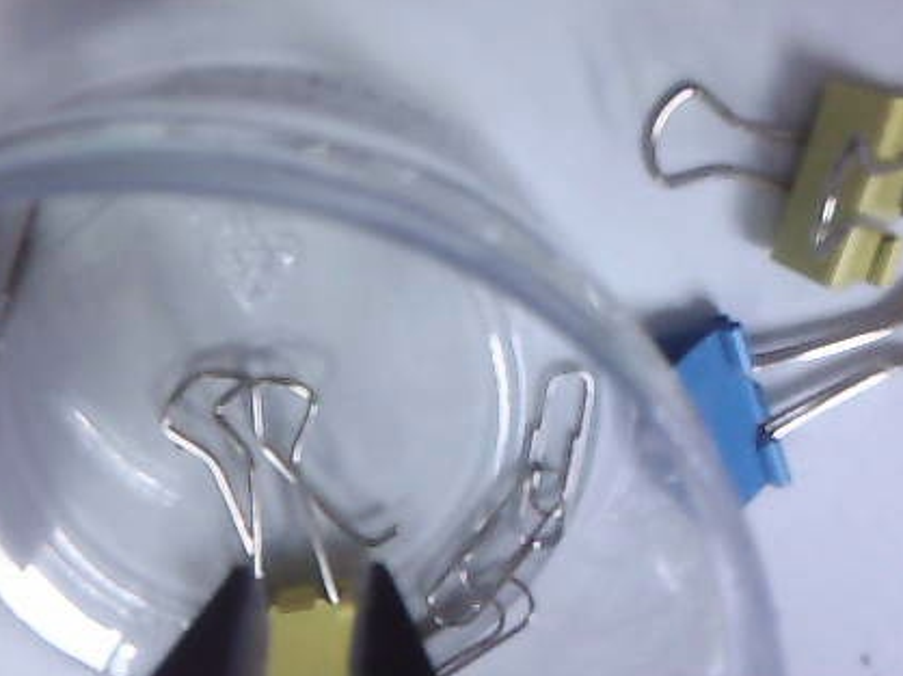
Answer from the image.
From the tips of the fingers, how far forward along the approach axis is the pale-yellow clip seen at (305, 653)?
2.1 cm
I'm the arm. In my wrist camera, how far is the pale-yellow clip seen at (305, 653) above or below where I'm pointing?
down: 3.7 cm
how far left-right is the pale-yellow clip seen at (305, 653) relative to the hand
left: 0.5 cm
